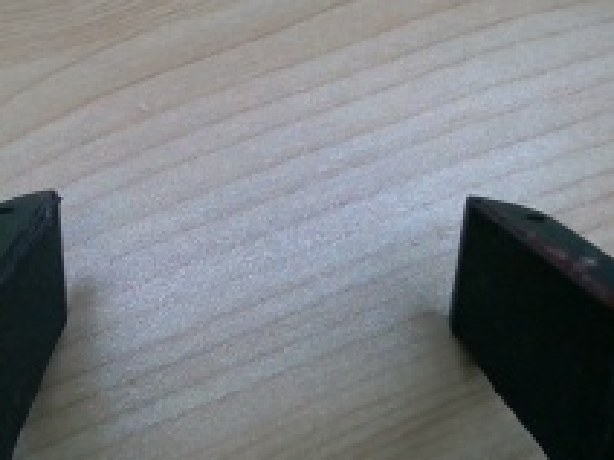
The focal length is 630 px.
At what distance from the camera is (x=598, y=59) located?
0.487 feet

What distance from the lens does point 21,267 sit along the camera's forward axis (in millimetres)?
71

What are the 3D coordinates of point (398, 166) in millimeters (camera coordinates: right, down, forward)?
(17, -13, 129)

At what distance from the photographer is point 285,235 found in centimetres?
11.8

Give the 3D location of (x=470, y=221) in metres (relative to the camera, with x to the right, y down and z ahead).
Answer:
(0.023, -0.001, 0.094)

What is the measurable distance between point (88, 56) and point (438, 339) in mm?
91

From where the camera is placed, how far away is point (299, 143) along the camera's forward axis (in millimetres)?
128

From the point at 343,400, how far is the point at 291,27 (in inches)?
3.21

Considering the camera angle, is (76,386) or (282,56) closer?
(76,386)

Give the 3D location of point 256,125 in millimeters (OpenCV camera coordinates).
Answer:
(-11, -21, 128)

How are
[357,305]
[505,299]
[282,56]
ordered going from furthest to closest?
[282,56]
[357,305]
[505,299]

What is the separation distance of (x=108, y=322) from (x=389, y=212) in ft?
0.18

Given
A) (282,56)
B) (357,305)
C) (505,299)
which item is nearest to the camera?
(505,299)

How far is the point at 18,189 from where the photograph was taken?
0.11 metres

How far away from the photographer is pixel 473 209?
0.306ft

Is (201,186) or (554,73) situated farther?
(554,73)

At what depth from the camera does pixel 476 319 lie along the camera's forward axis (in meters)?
0.10

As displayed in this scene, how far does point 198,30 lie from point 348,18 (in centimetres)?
3.4

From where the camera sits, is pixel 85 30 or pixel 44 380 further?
pixel 85 30

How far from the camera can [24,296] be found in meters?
0.07

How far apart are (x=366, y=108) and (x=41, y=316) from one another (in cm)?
8.1

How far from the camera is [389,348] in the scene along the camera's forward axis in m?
0.11

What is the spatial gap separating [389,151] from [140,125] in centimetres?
5.0
